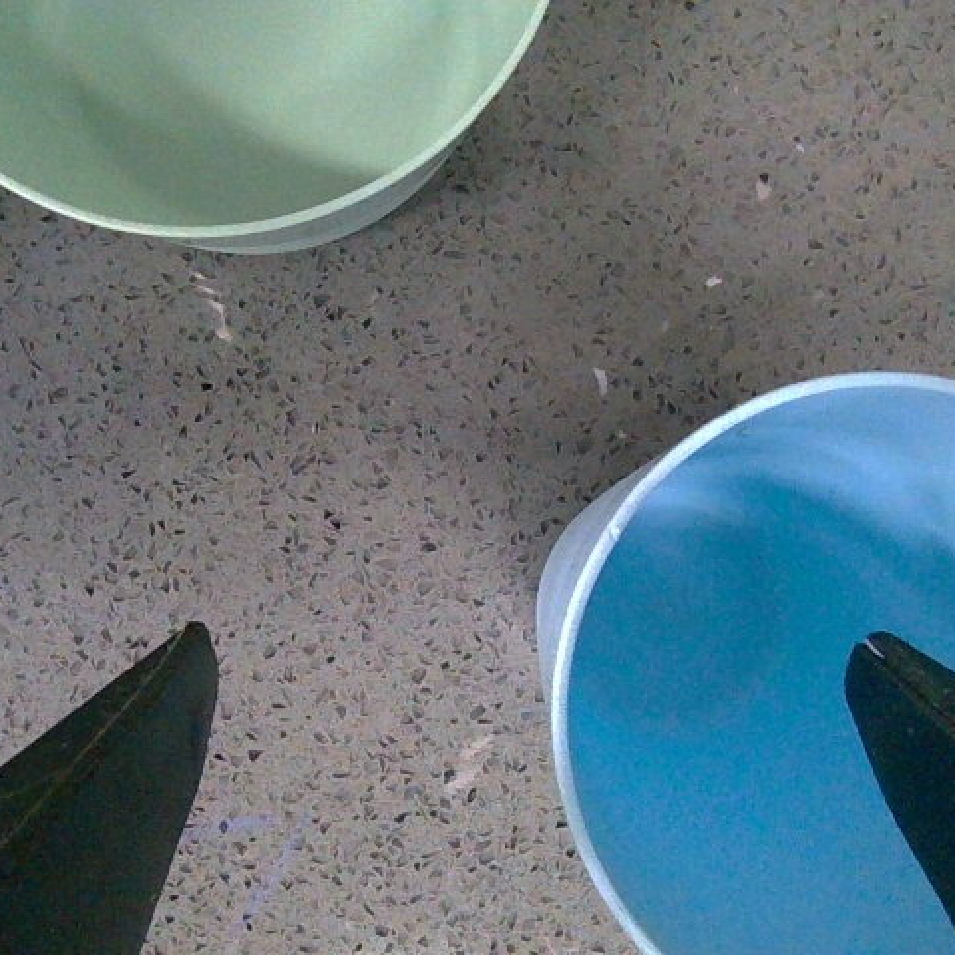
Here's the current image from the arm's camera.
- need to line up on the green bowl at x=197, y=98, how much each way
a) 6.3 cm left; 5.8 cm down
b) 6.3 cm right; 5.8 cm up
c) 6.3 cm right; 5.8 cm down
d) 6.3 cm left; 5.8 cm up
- d
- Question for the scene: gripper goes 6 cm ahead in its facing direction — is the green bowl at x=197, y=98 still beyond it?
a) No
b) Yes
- b
